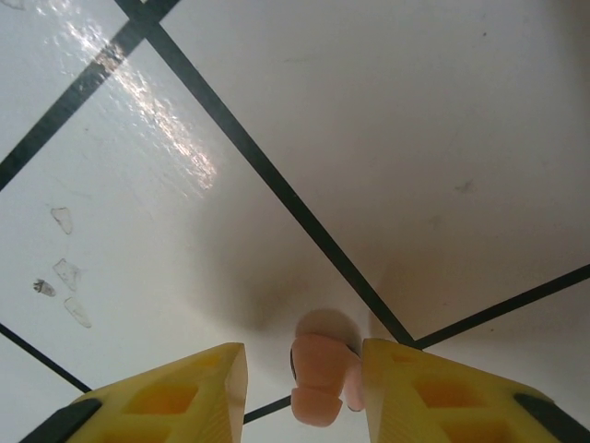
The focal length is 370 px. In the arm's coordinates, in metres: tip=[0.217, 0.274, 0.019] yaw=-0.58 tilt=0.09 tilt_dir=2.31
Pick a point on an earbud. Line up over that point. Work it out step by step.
Earbud: pixel (318, 383)
Spot straight below the gripper: (302, 359)
Error right in the image ≈ 0.004 m
Error up in the image ≈ -0.004 m
Image right, in the arm's axes = (cos(yaw), sin(yaw)) = (cos(-0.58), sin(-0.58)) = (0.836, -0.548)
Image up, in the arm's axes = (-sin(yaw), cos(yaw)) = (0.548, 0.836)
Move = error right × image right + error up × image up = 0.004 × (0.836, -0.548) + (-0.004) × (0.548, 0.836) = (0.001, -0.006) m
New position = tip + move = (0.217, 0.274) + (0.001, -0.006) = (0.218, 0.268) m
Distance to move = √(0.001² + (-0.006)²) = 0.006 m
Lined up already (within 0.02 m)? 0.006 < 0.02, so yes
